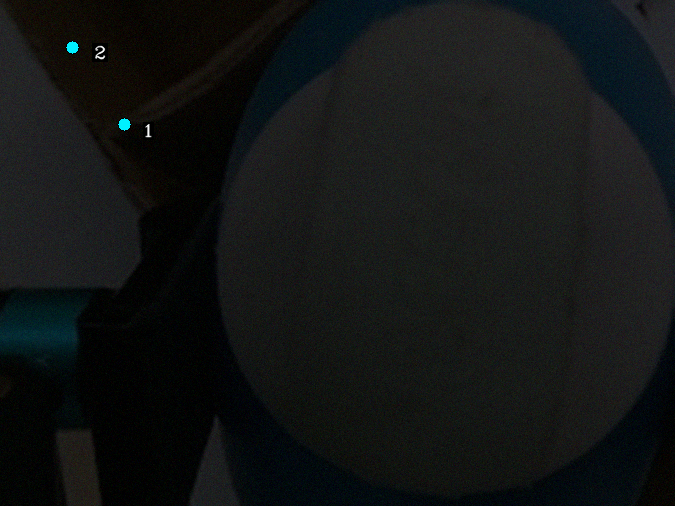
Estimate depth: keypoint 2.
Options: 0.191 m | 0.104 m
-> 0.191 m
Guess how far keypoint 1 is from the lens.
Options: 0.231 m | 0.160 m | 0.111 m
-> 0.160 m
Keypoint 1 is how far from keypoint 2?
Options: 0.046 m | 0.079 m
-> 0.046 m
